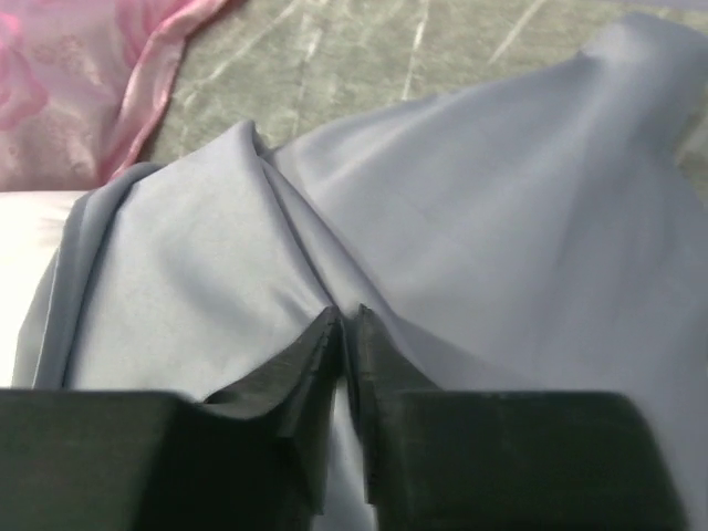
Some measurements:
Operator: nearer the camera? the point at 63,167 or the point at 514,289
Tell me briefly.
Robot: The point at 514,289 is closer to the camera.
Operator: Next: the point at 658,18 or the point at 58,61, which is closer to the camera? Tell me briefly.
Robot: The closer one is the point at 658,18.
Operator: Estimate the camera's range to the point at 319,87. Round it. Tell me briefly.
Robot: It's about 0.39 m away.
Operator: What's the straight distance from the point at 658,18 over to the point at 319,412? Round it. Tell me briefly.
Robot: Somewhere around 0.34 m.
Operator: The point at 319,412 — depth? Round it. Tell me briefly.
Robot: I'd estimate 0.10 m.
